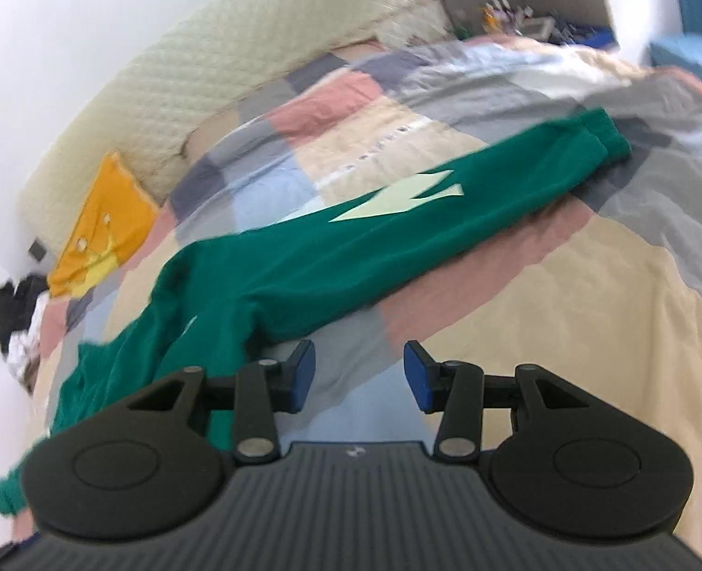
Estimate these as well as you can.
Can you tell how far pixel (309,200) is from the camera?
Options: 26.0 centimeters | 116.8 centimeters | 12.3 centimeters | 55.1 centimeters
55.1 centimeters
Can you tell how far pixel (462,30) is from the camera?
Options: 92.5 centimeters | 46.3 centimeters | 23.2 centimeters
92.5 centimeters
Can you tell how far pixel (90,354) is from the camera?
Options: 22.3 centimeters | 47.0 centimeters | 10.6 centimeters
47.0 centimeters
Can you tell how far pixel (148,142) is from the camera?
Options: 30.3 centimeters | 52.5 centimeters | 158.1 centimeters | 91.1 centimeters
91.1 centimeters
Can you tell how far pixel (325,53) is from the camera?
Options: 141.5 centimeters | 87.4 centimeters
87.4 centimeters
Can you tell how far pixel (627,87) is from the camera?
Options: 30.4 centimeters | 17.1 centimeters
30.4 centimeters
